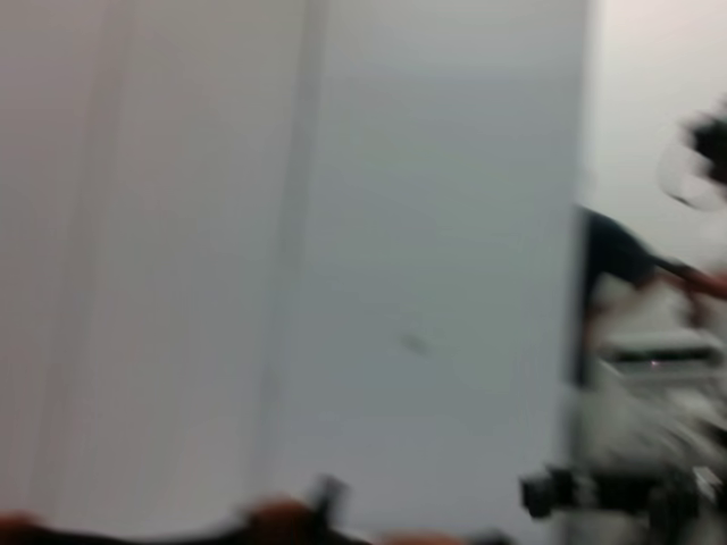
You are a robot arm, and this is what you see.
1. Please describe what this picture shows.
The blurry picture shows a large pale panelled surface filling most of the view, with a partly hidden person in dark clothing and some white and black equipment at the right, and dark, out-of-focus shapes along the bottom edge.
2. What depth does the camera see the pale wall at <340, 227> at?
99.9 cm.
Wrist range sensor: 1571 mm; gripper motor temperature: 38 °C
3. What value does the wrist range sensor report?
1571 mm
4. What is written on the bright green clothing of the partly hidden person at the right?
The visible clothing is dark, not bright green.
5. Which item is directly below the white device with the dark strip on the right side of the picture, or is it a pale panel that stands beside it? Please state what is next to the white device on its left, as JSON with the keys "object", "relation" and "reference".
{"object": "large pale panel", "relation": "to the left of", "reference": "white device with a dark strip"}
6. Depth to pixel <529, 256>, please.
90.7 cm.
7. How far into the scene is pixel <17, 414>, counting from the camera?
59.1 cm.
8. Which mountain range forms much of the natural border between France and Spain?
The Pyrenees form much of the natural border between France and Spain.
